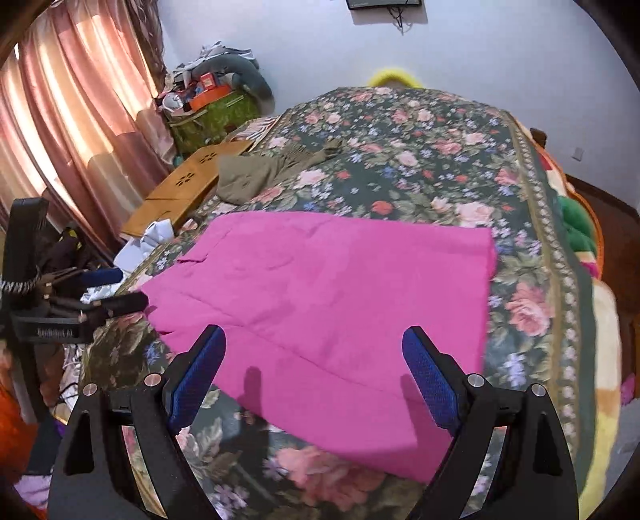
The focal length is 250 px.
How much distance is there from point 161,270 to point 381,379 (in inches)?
17.25

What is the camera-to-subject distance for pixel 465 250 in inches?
8.90

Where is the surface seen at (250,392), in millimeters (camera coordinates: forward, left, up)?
(135, 38, -78)

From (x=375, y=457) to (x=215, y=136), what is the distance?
5.740 feet

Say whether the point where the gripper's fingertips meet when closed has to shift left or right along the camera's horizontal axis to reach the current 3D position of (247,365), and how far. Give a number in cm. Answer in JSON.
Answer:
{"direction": "left", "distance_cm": 4.4}

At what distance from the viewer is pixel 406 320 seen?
6.97 inches

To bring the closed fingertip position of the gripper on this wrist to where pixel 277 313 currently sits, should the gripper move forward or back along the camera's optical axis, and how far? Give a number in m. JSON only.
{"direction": "forward", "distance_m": 0.054}

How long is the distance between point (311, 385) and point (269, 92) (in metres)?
1.845

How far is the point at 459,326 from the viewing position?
0.547ft

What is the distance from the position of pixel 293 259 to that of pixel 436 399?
0.603ft

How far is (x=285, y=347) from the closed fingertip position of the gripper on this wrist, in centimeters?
4.1

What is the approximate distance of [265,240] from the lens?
0.261 meters

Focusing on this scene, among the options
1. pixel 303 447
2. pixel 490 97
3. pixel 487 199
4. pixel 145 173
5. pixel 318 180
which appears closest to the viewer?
pixel 303 447

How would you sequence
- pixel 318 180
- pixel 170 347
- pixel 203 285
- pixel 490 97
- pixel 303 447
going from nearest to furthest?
pixel 303 447
pixel 170 347
pixel 203 285
pixel 318 180
pixel 490 97

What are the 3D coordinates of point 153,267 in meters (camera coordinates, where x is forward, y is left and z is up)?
(0.417, 0.315, -0.005)

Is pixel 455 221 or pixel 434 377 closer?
pixel 434 377

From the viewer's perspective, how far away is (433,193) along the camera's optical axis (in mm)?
344

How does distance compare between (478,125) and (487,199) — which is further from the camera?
(478,125)

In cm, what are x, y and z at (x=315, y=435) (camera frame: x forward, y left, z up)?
(11.6, -0.1, -9.7)

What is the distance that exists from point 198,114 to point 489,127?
1.593 meters

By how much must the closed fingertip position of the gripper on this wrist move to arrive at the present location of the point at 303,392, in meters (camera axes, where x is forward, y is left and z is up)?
(0.007, 0.007, -0.040)

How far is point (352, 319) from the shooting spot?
0.181 m

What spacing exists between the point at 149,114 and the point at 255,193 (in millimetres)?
1680

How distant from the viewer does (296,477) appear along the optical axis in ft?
0.326

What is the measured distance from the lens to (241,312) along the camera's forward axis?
0.181 m

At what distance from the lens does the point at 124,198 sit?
49.69 inches
